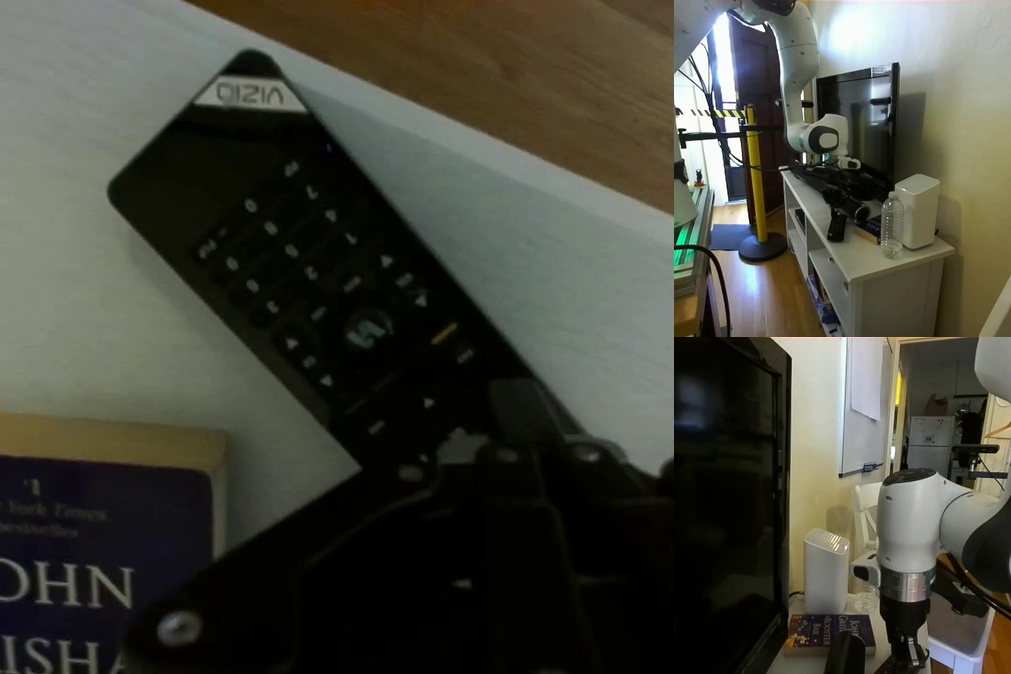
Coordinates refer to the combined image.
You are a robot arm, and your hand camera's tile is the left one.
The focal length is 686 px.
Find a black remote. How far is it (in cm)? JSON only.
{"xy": [318, 257], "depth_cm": 17.8}
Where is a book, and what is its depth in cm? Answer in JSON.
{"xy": [35, 538], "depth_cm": 19.9}
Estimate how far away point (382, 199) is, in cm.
17.4
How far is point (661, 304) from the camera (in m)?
0.206
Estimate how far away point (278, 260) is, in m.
0.178
